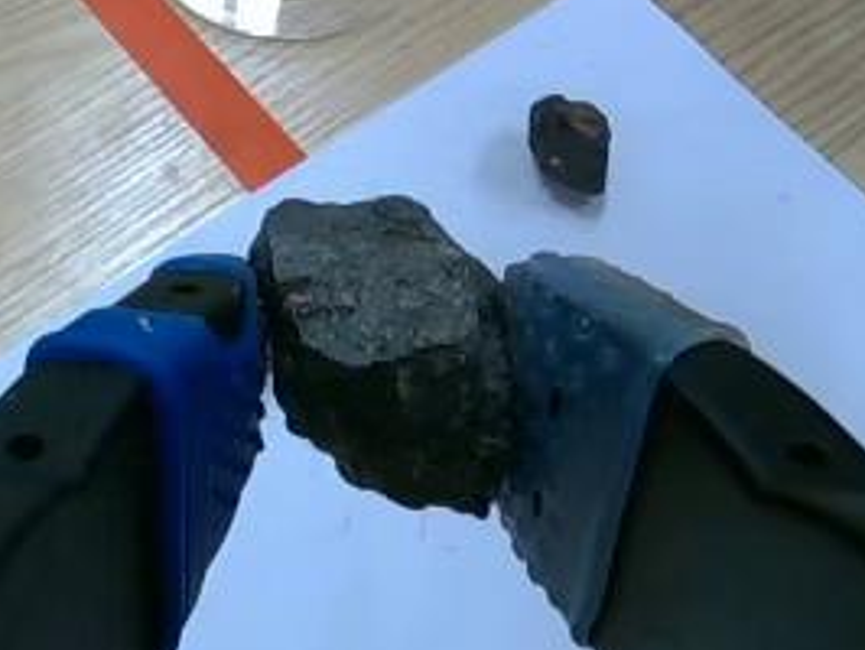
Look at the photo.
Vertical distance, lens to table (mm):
291
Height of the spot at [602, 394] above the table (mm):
191
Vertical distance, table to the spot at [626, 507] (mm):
186
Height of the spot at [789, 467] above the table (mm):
204
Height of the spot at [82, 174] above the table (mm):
0
